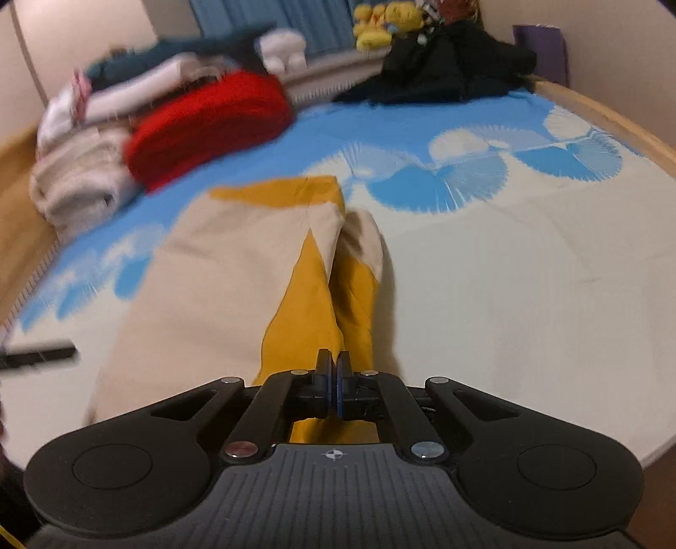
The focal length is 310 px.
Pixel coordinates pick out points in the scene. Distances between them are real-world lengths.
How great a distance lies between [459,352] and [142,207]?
1.07 metres

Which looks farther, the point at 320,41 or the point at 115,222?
the point at 320,41

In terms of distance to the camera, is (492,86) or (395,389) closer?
(395,389)

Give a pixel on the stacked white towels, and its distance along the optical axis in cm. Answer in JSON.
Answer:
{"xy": [80, 177], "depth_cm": 86.1}

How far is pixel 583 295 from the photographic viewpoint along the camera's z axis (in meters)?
0.27

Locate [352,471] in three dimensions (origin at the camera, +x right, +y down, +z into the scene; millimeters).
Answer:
(3, 35, 51)

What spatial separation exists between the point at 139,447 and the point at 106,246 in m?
1.03

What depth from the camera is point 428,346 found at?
0.30 metres

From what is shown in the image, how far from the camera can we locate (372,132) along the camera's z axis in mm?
736

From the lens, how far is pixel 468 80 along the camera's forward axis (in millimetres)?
730

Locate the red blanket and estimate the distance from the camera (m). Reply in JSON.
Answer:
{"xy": [207, 126], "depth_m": 0.834}

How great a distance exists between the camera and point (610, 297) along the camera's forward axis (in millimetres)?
254

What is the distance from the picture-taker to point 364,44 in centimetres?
110.8

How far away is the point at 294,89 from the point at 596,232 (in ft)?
4.32

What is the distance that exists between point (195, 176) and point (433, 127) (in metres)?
0.75

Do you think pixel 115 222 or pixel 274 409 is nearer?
pixel 274 409

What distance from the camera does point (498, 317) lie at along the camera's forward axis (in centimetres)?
29.2

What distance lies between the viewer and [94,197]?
35.73 inches

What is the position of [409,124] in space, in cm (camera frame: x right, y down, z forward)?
(18.0, -40.2, 71.9)
